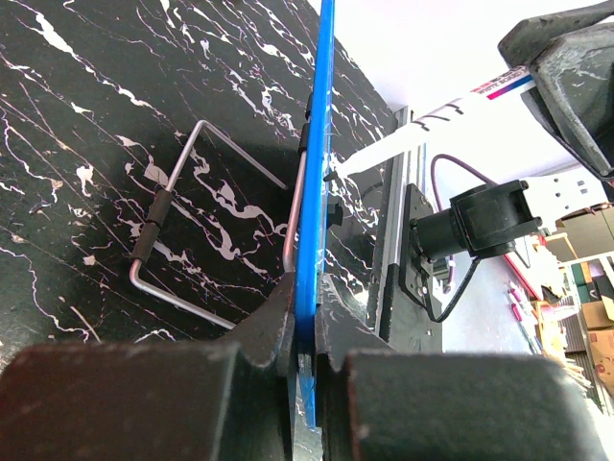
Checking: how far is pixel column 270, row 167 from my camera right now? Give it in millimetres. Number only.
365
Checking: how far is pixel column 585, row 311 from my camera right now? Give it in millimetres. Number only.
3212
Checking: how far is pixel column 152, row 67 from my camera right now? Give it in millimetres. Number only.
298
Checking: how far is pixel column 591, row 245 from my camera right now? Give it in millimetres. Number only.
3575
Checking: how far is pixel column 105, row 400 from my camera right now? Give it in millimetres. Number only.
31
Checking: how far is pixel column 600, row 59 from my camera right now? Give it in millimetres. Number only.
137
